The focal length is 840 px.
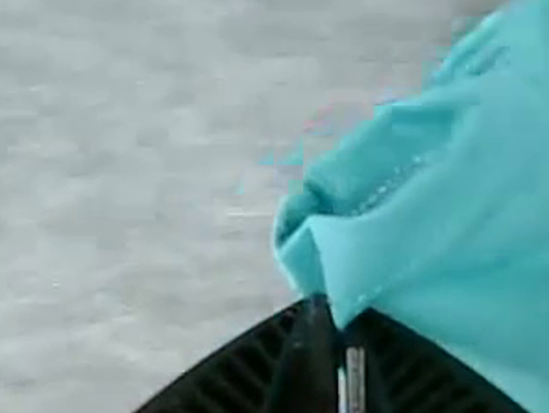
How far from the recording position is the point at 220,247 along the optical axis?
201 mm

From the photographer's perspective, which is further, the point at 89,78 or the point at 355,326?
the point at 89,78

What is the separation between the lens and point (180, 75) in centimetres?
18.1

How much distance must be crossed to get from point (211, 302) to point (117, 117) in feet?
0.169

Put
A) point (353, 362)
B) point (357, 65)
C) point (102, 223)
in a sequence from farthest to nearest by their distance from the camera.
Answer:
point (102, 223) > point (357, 65) > point (353, 362)

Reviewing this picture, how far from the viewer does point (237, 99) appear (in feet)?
0.599

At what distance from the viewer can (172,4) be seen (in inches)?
6.85

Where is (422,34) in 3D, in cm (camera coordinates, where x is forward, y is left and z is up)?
(17.1, -3.1, 3.6)

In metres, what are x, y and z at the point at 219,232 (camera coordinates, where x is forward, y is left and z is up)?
(0.199, 0.013, -0.006)

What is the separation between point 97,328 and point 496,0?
12.4 centimetres

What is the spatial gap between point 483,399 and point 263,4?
0.322ft

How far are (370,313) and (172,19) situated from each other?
0.078 m

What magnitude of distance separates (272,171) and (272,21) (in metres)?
0.035

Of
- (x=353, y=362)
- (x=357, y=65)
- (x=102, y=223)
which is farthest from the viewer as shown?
(x=102, y=223)

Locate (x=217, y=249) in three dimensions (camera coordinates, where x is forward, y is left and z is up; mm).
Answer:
(201, 13, -10)

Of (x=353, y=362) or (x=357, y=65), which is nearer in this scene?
(x=353, y=362)

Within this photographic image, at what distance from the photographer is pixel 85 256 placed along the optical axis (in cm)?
20.6

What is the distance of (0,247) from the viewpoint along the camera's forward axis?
0.677 ft

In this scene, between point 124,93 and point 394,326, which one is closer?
point 394,326

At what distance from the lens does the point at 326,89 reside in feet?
0.588

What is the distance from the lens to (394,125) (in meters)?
0.153

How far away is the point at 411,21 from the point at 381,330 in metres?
0.073

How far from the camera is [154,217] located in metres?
0.199
